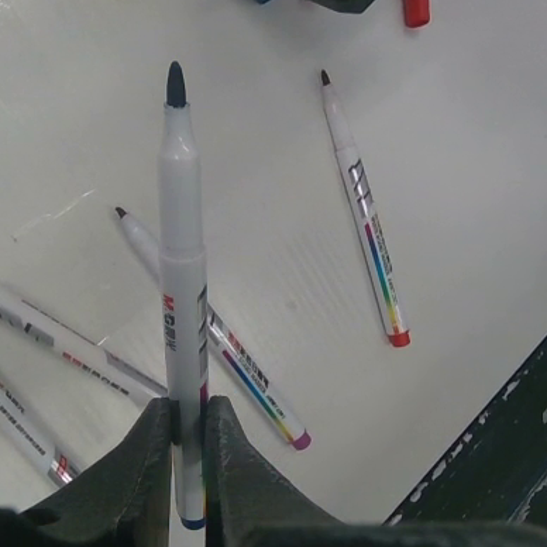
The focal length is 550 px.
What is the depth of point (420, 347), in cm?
28.7
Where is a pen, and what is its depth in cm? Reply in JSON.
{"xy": [344, 145], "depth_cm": 25.2}
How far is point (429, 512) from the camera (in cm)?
29.3
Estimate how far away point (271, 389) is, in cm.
23.6
